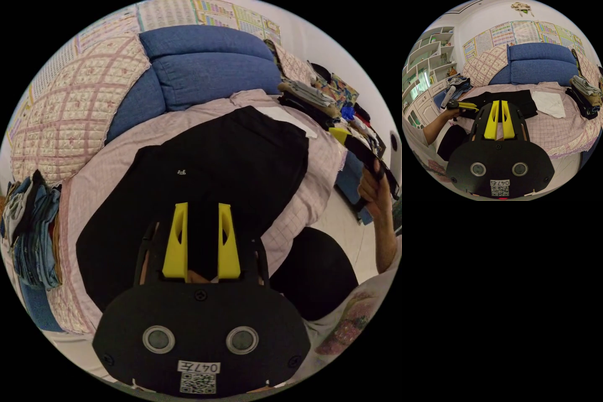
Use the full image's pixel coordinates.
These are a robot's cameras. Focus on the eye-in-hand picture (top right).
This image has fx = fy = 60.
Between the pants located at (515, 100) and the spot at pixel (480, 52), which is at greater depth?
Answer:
spot at pixel (480, 52)
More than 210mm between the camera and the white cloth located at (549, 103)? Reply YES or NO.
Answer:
YES
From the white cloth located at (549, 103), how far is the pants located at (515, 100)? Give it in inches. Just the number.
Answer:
13.6
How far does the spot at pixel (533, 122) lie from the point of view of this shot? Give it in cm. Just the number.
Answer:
38.6
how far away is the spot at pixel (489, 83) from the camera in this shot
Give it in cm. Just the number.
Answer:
124.0
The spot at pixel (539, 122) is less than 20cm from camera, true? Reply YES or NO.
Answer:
NO
